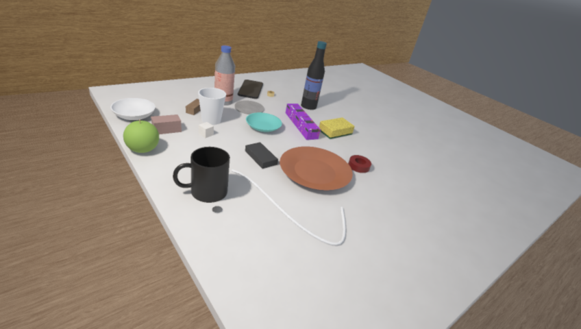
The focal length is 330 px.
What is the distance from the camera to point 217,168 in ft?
2.184

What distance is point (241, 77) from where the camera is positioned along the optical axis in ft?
4.407

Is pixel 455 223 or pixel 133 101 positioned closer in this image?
pixel 455 223

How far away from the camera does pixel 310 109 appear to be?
119.0 centimetres

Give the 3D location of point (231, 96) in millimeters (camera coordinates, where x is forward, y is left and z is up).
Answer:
(1104, 199, 227)

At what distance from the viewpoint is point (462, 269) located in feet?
2.209

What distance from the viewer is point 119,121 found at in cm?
91.8

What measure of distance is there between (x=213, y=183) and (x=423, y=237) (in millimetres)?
475

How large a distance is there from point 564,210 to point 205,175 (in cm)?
97.8

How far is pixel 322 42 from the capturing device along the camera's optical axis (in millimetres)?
1083

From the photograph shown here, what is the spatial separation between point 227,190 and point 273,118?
1.274ft

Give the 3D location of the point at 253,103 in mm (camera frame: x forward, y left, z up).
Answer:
(1145, 130, 211)

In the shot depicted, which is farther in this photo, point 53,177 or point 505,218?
point 53,177

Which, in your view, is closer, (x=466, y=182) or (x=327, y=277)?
(x=327, y=277)

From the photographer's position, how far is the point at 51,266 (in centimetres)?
145.2

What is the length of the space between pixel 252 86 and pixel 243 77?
0.110 meters

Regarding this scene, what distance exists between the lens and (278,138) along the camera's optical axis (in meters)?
0.988
